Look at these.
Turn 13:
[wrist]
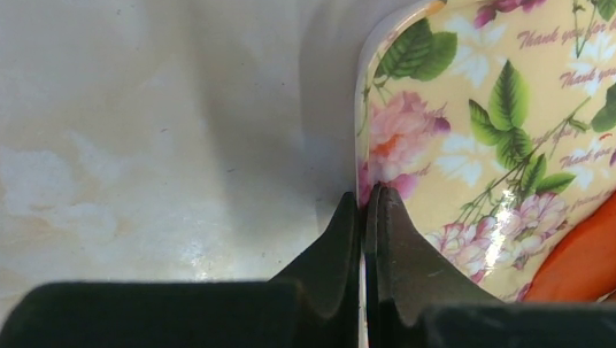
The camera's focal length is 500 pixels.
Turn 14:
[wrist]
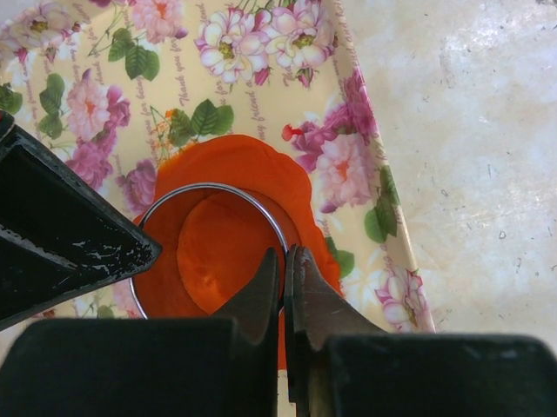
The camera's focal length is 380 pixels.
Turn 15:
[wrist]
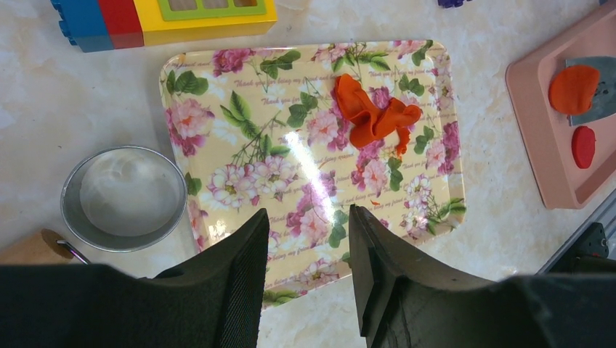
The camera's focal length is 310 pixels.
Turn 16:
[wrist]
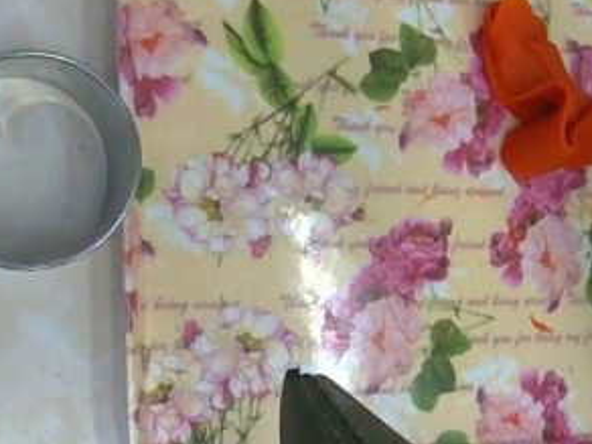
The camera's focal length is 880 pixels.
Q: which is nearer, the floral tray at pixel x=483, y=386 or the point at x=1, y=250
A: Going with the point at x=1, y=250.
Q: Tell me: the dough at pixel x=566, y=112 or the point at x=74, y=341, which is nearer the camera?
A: Should be the point at x=74, y=341.
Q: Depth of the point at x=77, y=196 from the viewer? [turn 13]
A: Looks like 12 cm.
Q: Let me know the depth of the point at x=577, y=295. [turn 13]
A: The camera is 22 cm from the point at x=577, y=295.
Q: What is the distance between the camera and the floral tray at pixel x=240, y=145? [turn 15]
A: Approximately 26 cm.
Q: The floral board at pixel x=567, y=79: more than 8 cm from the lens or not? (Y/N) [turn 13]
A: Y.
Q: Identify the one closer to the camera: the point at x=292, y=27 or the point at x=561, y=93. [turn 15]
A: The point at x=292, y=27 is closer.
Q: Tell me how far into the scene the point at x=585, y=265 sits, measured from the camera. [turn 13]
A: Close to 21 cm.
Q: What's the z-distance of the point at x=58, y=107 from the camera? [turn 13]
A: Its depth is about 11 cm.
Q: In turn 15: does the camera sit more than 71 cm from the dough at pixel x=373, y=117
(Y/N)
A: N.
